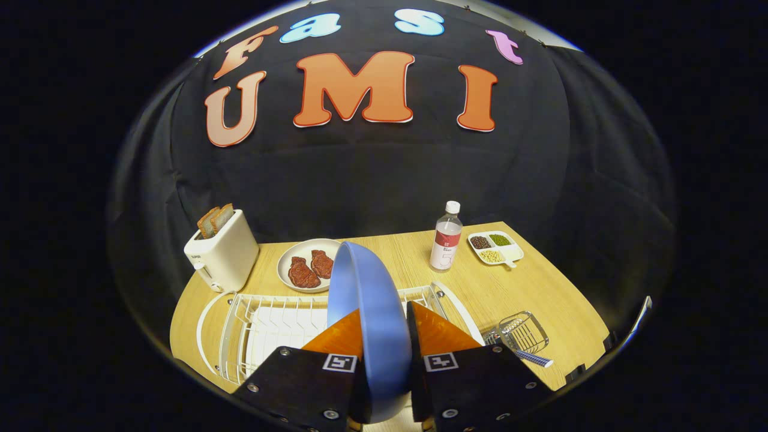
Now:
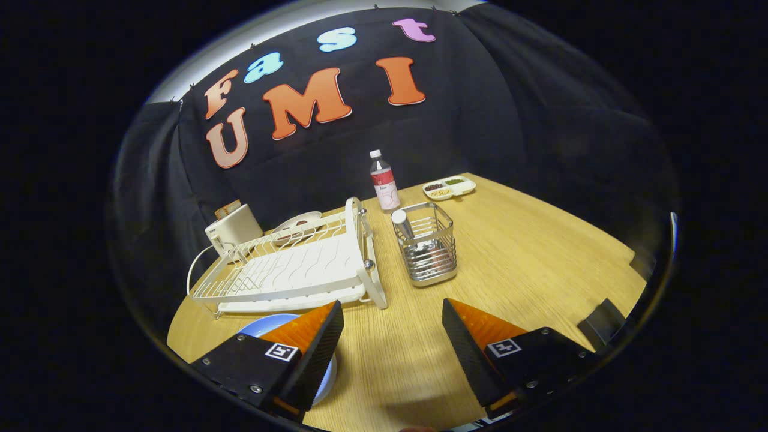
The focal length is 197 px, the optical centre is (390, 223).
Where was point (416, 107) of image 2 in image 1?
[481, 135]
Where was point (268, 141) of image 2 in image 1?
[285, 125]
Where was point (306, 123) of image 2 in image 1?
[346, 116]
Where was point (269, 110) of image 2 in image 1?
[300, 83]
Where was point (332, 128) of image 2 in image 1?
[377, 132]
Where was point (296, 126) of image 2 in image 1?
[332, 116]
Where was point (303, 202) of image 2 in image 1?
[312, 217]
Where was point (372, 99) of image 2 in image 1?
[440, 110]
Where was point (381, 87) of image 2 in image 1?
[455, 99]
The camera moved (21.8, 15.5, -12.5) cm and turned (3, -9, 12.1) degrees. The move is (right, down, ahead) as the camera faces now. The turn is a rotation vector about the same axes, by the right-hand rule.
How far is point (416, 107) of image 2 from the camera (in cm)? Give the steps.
Match in image 1: (481, 135)
Lens distortion: too large to triangulate
Estimated depth ~ 64.8 cm
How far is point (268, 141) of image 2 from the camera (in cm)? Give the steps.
Match in image 1: (285, 125)
Lens distortion: too large to triangulate
Estimated depth ~ 65.4 cm
